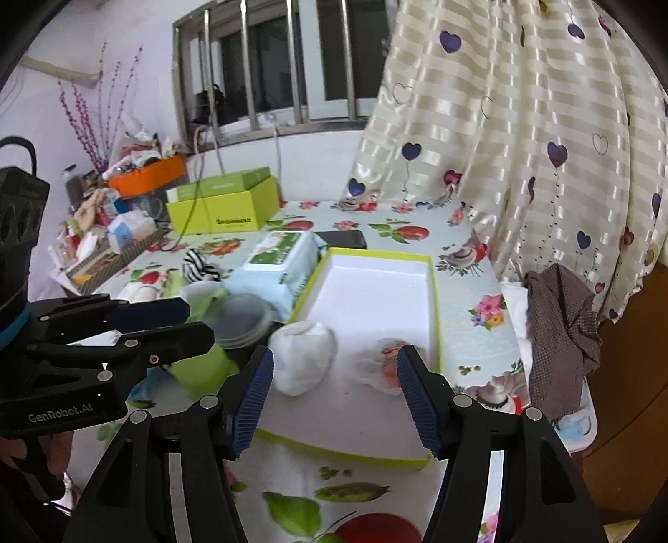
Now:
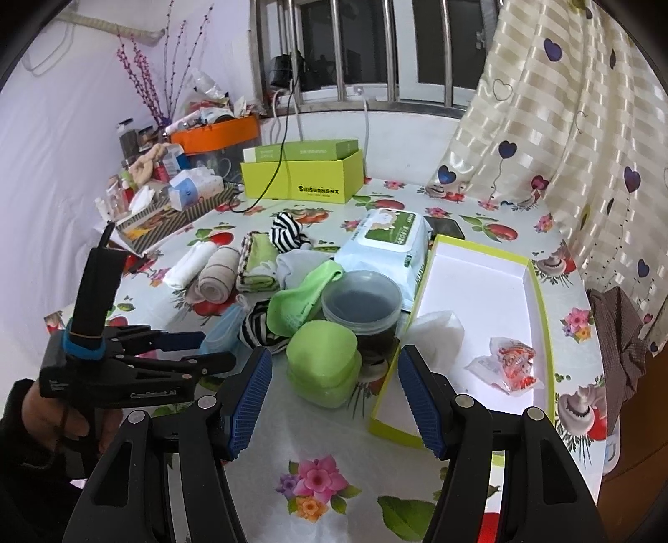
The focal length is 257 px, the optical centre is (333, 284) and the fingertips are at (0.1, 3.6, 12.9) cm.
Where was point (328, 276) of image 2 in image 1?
[207, 302]
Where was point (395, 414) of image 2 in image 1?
[274, 421]
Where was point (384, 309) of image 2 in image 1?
[251, 325]
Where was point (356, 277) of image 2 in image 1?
[232, 300]
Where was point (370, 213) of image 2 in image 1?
[262, 238]
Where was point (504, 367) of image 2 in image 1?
[383, 367]
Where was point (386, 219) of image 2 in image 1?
[272, 243]
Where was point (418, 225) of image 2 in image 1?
[303, 243]
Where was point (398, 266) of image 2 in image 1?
[273, 284]
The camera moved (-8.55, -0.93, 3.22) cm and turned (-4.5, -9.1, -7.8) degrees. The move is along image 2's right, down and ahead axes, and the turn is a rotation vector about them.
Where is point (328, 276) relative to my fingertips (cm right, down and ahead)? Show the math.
Same point in image 1: (207, 302)
Lens distortion: too large to triangulate
Estimated depth ~ 23.4 cm
Right of the camera = (x - centre x) * depth / focal length = (328 - 333) * 23.4 / 257 = -0.5 cm
Down from the camera = (y - centre y) * depth / focal length = (276 - 284) * 23.4 / 257 = -0.7 cm
From the fingertips = (right, down, depth) - fingertips = (-0.5, -0.7, 23.4) - (0.1, 3.6, 12.9) = (-0.6, -4.3, 10.5) cm
Would closing now pinch that exact spot? no
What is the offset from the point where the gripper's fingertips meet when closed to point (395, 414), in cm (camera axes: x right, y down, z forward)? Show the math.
Same point in image 1: (274, 421)
Lens distortion: too large to triangulate
Estimated depth ~ 18.9 cm
Right of the camera ~ 5.1 cm
Down from the camera ~ 10.8 cm
From the fingertips = (right, down, depth) - fingertips = (5.1, 10.8, 18.9) - (0.1, 3.6, 12.9) = (5.0, 7.2, 6.0) cm
Would closing now pinch that exact spot? no
